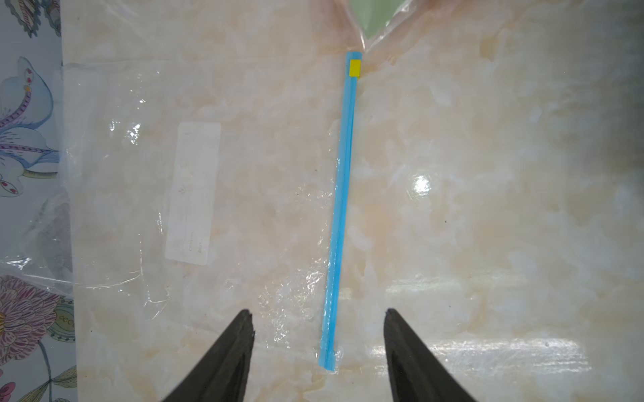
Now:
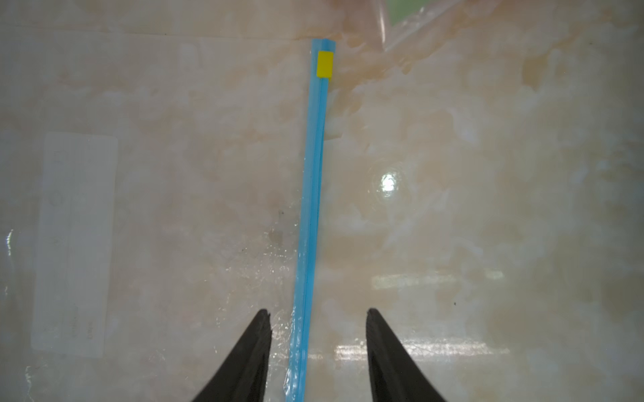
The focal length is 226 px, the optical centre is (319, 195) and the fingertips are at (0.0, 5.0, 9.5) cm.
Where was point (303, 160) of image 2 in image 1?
[333, 133]
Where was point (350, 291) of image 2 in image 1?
[367, 218]
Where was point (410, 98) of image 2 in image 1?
[397, 80]
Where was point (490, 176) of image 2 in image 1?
[463, 126]
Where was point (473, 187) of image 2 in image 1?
[451, 135]
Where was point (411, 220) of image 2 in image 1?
[406, 164]
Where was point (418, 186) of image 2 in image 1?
[409, 140]
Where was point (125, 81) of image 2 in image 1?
[214, 96]
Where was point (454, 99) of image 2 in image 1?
[431, 76]
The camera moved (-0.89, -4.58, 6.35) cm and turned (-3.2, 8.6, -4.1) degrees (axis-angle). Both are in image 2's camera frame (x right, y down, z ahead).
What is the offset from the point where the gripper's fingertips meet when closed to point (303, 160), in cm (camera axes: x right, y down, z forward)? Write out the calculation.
In image 1: (333, 133)
Lens distortion: small, but non-square pixels can throw off triangulation
Estimated depth ~ 14.0 cm
Right of the camera = (x - centre x) * depth / focal length = (303 - 319) * 14.0 / 226 = -1.0 cm
Down from the camera = (y - centre y) * depth / focal length = (160 - 195) * 14.0 / 226 = -2.2 cm
Offset = (right, down, depth) - fingertips = (-1.0, -2.2, 14.0) - (0.0, 5.0, 9.5) = (-1.0, -7.2, 4.5) cm
Would the fingertips close on that exact spot? no
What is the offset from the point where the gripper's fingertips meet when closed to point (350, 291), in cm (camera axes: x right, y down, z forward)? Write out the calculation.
In image 1: (367, 218)
Lens distortion: small
Without the rotation = (367, 218) rotated by (3.2, -8.6, 4.1) degrees = (331, 207)
Parallax in y = 207 - 291 = -84 px
Pixels from centre = 207 - 195 = 12 px
Depth = (focal length * move down - pixels from centre * move ahead) / parallax = (226 * (-4.58) - 12 * 6.35) / (-84) = (-1035.08 - 76.2) / (-84) = -1111.28 / (-84) = 13.2 cm
Right of the camera ~ 1.8 cm
Down from the camera ~ 5.3 cm
Offset = (right, down, depth) - fingertips = (1.8, 5.3, 13.2) - (0.0, 5.0, 9.5) = (1.8, 0.3, 3.7) cm
Would the fingertips close on that exact spot? no
